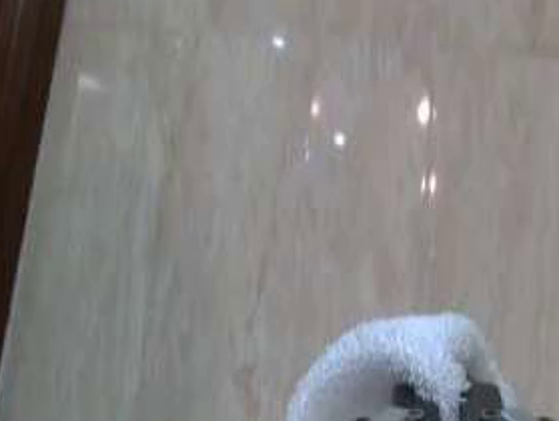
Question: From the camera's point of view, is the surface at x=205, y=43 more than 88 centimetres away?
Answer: nope

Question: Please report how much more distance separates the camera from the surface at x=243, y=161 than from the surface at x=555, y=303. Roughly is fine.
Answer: 7 centimetres

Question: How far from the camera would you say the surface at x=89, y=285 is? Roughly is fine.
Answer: 45 centimetres

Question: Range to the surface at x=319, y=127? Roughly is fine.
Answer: 42 centimetres

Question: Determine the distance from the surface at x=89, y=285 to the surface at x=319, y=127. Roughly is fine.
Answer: 17 centimetres

